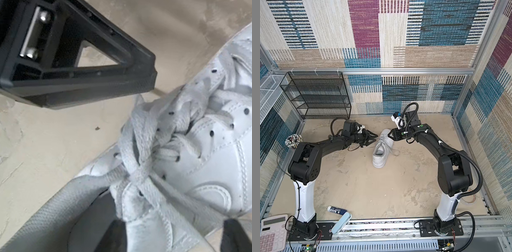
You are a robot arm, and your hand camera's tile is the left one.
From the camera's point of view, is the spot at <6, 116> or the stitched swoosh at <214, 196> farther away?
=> spot at <6, 116>
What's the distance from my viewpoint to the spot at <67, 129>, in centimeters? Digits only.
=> 34.7
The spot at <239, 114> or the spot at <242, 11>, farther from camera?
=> spot at <242, 11>
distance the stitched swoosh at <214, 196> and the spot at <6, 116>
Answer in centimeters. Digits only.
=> 30.4
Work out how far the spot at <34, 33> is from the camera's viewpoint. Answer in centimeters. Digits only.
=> 16.9
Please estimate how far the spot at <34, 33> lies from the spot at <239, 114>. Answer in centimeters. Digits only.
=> 12.8
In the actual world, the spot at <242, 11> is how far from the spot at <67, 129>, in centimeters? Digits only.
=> 22.0
